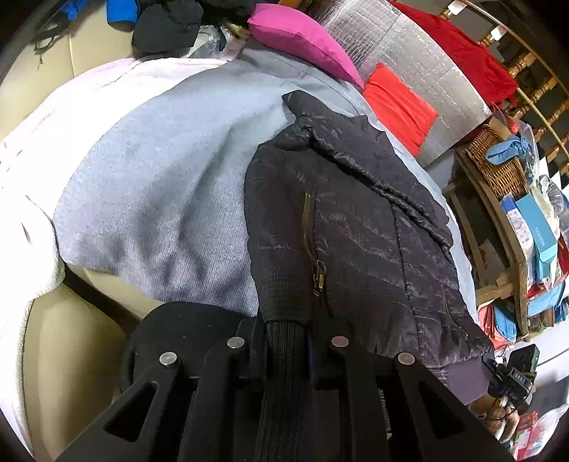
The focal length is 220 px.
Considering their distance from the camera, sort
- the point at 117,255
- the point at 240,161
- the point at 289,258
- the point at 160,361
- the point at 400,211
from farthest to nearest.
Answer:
the point at 400,211 → the point at 240,161 → the point at 117,255 → the point at 289,258 → the point at 160,361

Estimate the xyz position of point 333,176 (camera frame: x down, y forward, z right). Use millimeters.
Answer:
(-92, 291, 68)

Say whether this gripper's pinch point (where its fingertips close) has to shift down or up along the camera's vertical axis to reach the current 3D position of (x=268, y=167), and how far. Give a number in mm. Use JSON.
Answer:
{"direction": "up", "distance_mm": 114}

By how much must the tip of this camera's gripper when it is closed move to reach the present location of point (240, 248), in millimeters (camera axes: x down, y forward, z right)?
(-29, 72, -41)

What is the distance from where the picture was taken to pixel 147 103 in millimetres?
235

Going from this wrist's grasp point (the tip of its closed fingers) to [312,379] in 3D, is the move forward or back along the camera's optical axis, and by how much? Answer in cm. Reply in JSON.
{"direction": "back", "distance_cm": 6.7}

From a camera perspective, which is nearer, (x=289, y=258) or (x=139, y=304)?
(x=289, y=258)

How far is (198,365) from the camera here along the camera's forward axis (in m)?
0.07

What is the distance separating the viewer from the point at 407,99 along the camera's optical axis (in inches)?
29.97

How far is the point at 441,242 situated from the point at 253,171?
44.3 centimetres

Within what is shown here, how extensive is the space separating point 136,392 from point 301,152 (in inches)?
11.68

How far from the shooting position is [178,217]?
0.19 metres

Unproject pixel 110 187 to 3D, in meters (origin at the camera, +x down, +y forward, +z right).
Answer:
(-0.055, 0.165, -0.179)

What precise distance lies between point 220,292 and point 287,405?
13.4 centimetres

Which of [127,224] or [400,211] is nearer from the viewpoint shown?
[127,224]

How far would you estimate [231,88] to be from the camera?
0.34 metres

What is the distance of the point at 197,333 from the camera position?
0.14 m

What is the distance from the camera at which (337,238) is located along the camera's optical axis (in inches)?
9.50

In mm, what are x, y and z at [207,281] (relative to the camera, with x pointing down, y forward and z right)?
(35, 184, -69)

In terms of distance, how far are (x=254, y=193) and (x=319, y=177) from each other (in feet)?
0.39

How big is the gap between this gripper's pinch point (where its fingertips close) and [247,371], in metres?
0.07

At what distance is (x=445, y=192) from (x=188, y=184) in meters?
1.44

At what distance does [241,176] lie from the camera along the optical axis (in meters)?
0.25

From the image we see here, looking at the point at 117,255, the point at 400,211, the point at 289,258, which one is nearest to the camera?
the point at 289,258

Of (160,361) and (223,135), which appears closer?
(160,361)

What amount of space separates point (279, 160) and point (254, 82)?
0.32 meters

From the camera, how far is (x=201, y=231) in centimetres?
19.6
